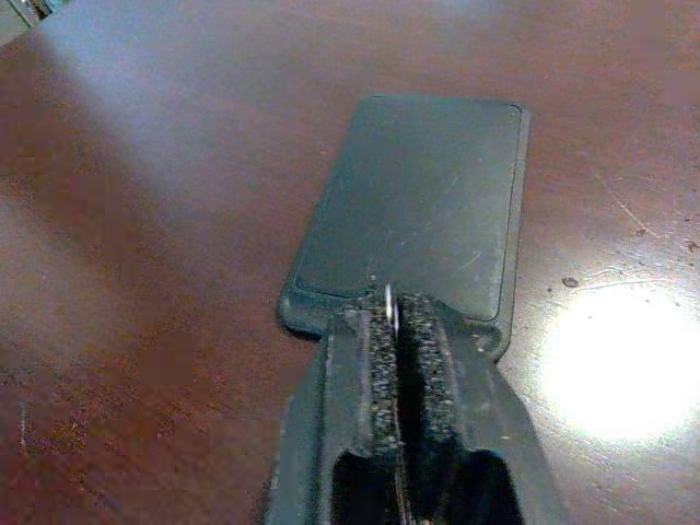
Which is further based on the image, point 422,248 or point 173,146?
point 173,146

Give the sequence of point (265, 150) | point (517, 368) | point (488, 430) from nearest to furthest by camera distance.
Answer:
point (488, 430)
point (517, 368)
point (265, 150)

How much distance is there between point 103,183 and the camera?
19.2 cm

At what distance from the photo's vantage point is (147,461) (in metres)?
0.12

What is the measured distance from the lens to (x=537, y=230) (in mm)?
144

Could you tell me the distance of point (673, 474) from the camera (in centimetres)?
10.1

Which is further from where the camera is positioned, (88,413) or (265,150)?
(265,150)

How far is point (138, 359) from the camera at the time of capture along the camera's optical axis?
0.452ft

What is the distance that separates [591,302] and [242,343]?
10.4 centimetres

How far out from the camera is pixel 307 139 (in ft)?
0.62

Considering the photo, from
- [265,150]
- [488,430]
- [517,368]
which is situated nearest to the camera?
[488,430]

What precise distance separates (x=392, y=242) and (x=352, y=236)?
1.3 cm

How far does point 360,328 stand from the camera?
80mm

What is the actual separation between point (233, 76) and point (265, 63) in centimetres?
1.7

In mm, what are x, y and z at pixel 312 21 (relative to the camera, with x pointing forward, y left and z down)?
(245, 21, -130)

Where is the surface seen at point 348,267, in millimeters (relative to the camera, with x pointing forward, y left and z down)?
(139, 0, 3)

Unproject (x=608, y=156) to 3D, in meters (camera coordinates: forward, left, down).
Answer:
(0.160, -0.094, -0.036)

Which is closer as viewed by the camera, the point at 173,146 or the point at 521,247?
the point at 521,247

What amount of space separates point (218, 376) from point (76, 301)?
0.07 meters

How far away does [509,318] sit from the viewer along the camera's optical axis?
0.12 meters

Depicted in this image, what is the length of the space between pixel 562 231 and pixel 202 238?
0.12 meters

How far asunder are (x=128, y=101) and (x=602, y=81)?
224 mm

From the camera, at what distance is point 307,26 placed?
0.24 metres
